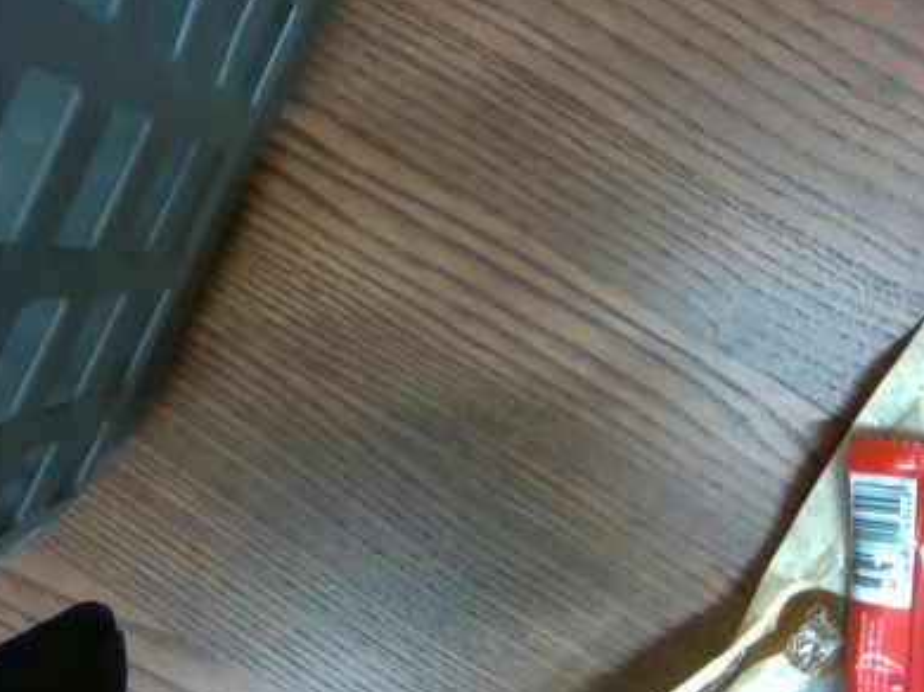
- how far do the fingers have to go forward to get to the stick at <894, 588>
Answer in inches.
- 3.2 in
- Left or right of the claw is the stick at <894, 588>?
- right
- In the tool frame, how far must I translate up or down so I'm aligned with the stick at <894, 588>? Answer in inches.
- down 2.4 in
